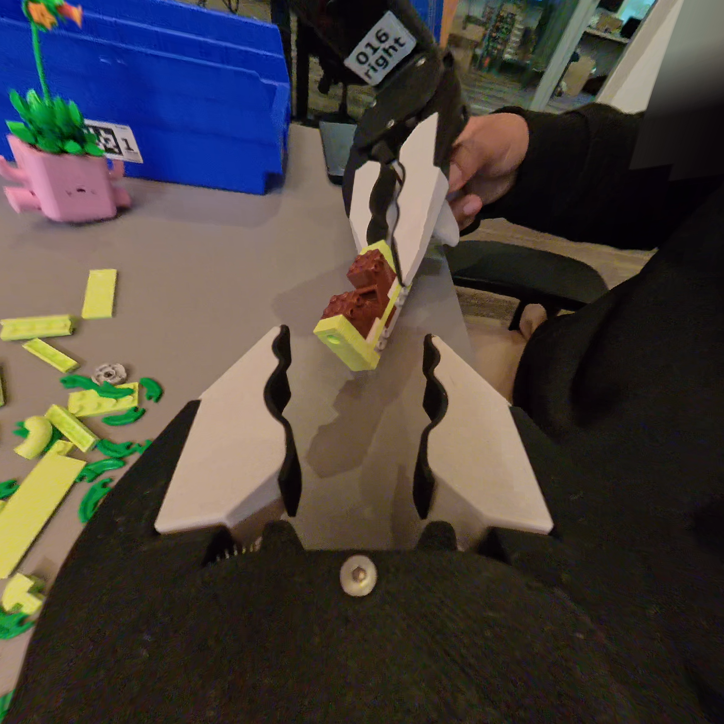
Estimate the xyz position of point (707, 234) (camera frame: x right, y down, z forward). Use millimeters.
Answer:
(211, -78, 189)

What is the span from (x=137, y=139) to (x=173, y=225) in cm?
8.7

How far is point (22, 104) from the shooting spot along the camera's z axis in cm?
20.1

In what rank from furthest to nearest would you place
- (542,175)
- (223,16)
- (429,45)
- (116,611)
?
(223,16) → (542,175) → (429,45) → (116,611)

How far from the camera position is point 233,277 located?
253 mm

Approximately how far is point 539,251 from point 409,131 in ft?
0.956

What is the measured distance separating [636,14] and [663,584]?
19.025 ft

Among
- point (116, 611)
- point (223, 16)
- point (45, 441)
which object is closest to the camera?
point (116, 611)

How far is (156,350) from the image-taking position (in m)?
0.202

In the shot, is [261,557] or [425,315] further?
[425,315]

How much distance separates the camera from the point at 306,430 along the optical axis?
18.7 cm

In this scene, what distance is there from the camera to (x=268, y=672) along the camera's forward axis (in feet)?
0.133

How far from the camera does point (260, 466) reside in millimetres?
72

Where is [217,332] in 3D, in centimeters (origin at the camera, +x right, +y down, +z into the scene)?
(-10.1, -2.1, 21.9)

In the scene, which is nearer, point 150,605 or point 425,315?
point 150,605

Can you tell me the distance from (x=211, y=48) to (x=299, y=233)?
0.931 ft

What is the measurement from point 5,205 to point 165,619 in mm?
375

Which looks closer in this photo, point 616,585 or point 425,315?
point 616,585

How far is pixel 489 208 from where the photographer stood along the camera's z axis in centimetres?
28.6

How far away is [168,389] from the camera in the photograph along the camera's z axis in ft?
0.615

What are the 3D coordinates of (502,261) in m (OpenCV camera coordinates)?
(0.173, -0.124, 0.382)

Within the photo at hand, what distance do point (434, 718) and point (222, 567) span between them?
3.6cm

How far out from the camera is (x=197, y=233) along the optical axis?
0.279 meters
